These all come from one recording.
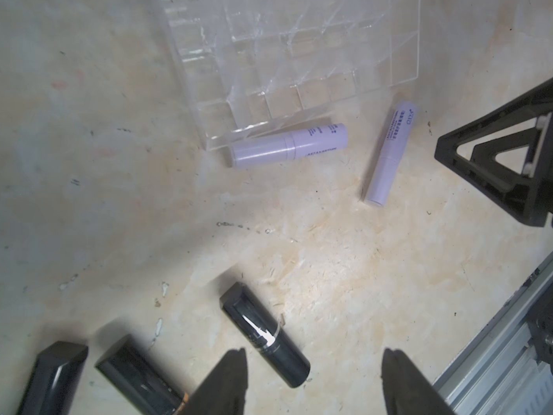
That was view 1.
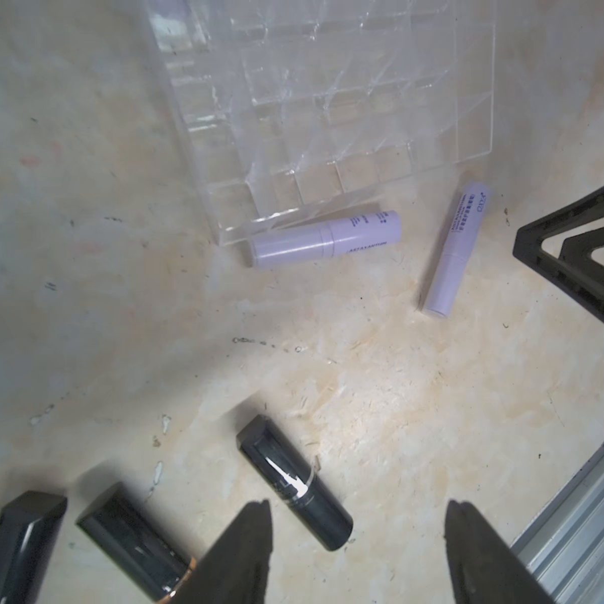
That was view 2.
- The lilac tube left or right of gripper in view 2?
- right
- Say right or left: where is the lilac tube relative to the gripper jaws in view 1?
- right
